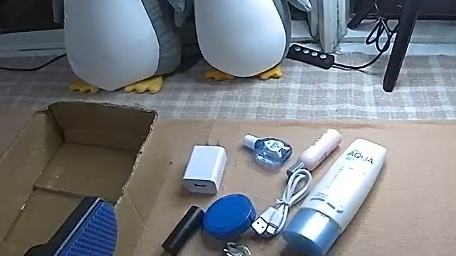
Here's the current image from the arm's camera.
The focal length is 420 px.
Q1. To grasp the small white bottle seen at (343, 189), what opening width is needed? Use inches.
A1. 1.7

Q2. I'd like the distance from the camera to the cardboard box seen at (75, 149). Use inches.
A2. 18.1

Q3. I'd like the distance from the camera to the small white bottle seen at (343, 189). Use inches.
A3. 14.7

